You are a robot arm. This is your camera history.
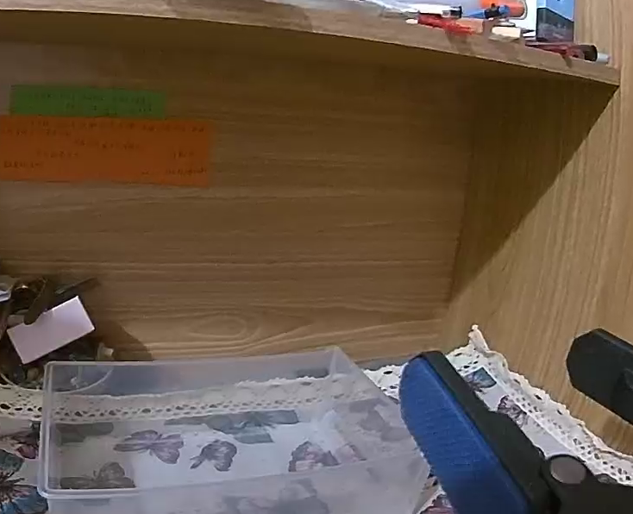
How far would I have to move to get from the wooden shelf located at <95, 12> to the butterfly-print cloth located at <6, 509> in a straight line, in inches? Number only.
13.0

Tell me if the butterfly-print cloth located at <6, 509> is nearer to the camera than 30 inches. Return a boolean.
True

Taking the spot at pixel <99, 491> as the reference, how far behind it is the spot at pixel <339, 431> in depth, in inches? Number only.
8.9

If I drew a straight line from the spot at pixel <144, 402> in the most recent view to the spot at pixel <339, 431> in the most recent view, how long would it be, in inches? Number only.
7.2

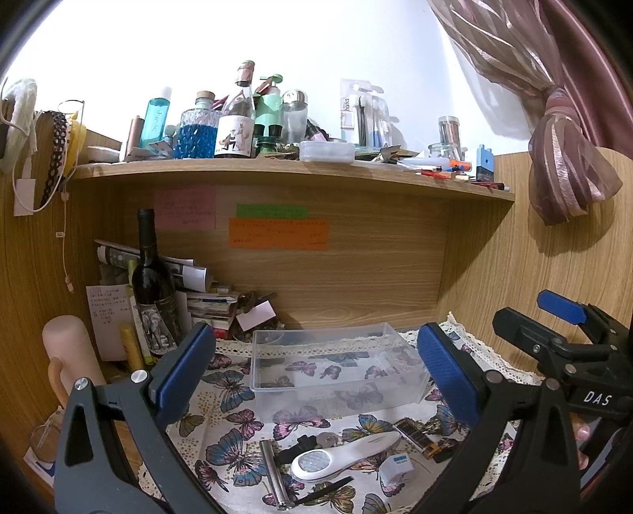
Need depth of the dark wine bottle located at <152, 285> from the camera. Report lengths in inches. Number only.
11.4

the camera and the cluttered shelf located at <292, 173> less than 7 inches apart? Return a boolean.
False

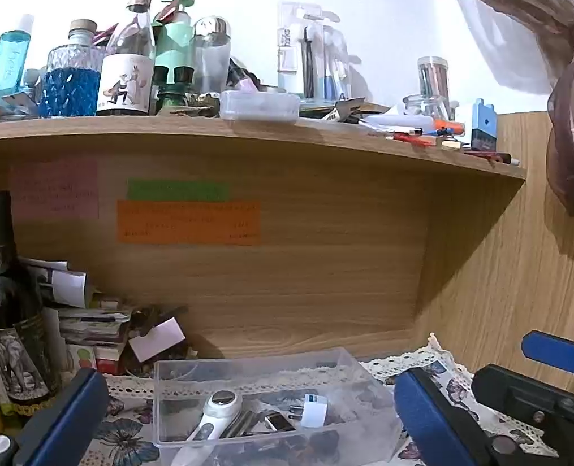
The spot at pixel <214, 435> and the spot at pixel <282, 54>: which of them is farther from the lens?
spot at pixel <282, 54>

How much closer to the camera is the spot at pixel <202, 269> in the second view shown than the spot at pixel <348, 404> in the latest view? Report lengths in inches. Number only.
2.7

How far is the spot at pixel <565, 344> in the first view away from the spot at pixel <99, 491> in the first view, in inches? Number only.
17.1

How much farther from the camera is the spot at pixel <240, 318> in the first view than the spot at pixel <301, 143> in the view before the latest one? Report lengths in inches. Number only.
12.3

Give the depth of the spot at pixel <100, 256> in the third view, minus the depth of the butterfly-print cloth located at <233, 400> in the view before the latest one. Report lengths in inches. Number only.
5.5

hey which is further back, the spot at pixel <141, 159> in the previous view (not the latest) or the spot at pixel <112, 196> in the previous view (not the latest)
spot at pixel <112, 196> in the previous view (not the latest)

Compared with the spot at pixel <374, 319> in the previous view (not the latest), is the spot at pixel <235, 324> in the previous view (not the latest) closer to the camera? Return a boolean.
True

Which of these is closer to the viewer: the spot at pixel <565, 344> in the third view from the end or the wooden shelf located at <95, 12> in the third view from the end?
wooden shelf located at <95, 12> in the third view from the end

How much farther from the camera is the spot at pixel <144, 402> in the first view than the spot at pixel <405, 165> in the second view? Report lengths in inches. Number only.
5.0

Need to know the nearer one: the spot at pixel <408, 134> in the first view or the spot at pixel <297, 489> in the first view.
spot at pixel <297, 489> in the first view

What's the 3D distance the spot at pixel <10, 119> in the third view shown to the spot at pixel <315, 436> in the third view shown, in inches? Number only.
16.4

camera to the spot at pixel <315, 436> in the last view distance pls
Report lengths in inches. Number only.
11.2

